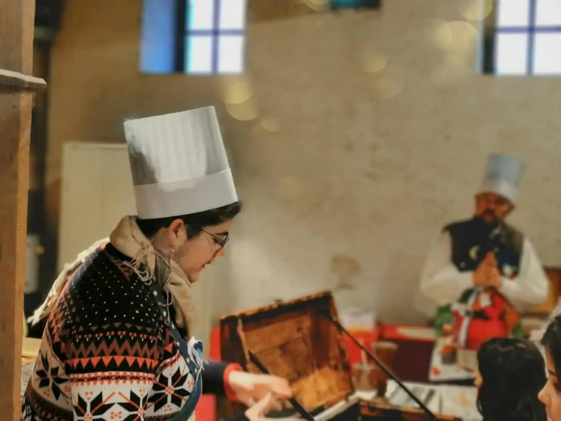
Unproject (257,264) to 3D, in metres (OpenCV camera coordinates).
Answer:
(-0.07, 0.16, 1.81)

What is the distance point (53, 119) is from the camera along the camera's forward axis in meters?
1.80

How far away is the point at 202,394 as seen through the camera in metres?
1.41

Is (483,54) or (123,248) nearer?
(123,248)

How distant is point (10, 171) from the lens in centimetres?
99

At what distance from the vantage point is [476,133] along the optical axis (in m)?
1.83

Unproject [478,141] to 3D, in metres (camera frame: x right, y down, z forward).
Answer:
(0.61, -0.21, 1.83)

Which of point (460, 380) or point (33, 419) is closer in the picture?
point (33, 419)

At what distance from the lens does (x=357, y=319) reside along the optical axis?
182 centimetres

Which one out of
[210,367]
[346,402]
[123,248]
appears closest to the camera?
[123,248]

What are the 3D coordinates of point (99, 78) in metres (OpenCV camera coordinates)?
(-0.56, -0.41, 1.82)

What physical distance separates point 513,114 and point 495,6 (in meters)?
0.33

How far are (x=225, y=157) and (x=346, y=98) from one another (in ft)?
2.45

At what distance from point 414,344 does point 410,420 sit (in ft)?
0.79

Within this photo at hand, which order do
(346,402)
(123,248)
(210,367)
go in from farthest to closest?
(346,402)
(210,367)
(123,248)

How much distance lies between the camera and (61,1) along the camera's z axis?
70.0 inches

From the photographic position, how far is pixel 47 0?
176 cm

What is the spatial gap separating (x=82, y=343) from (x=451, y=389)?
119 cm

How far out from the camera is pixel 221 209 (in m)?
1.16

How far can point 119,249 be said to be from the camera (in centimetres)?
106

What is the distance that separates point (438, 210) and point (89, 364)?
1233 mm

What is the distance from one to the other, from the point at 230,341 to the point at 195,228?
0.52 metres

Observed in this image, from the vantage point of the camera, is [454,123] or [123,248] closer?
[123,248]
